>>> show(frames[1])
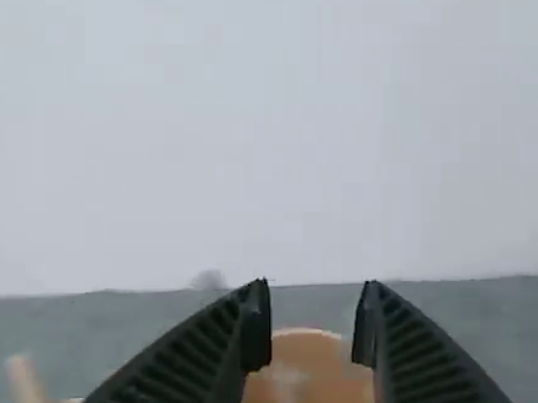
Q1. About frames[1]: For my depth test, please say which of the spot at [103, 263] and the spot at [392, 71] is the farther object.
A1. Seen from the camera, of the spot at [103, 263] and the spot at [392, 71] the further one is the spot at [103, 263].

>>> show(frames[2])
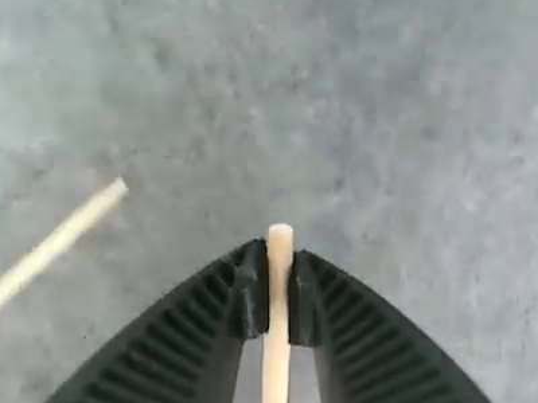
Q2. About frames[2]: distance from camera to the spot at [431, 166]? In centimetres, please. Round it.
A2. Judging by eye, the spot at [431, 166] is 26 cm from the camera.

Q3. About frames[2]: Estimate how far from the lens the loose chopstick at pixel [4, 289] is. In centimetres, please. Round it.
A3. Judging by eye, the loose chopstick at pixel [4, 289] is 27 cm from the camera.

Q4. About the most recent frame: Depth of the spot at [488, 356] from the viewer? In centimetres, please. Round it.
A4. The spot at [488, 356] has a depth from the camera of 28 cm.

